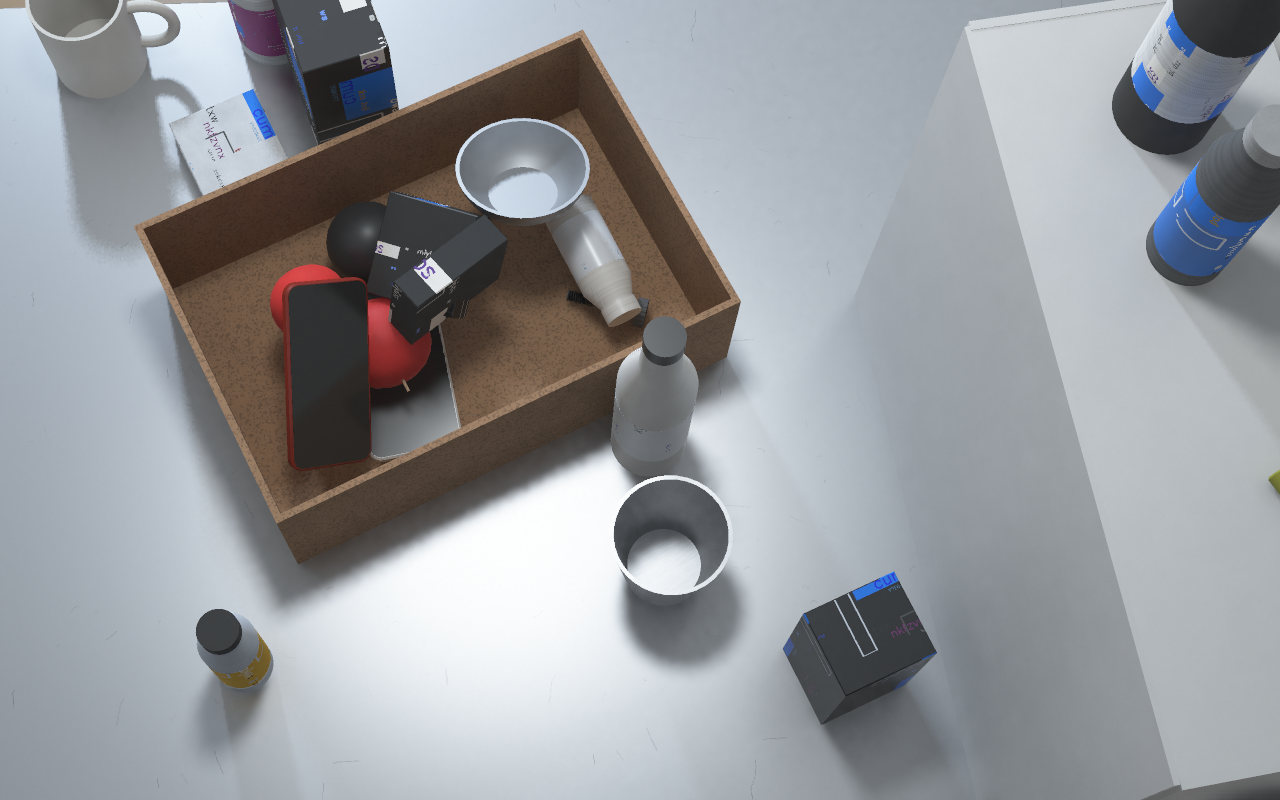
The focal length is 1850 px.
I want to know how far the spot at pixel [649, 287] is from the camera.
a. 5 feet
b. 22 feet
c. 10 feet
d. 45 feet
a
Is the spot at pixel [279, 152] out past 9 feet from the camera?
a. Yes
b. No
b
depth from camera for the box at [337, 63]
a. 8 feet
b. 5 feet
b
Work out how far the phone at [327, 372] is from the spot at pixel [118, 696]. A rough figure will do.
1 foot
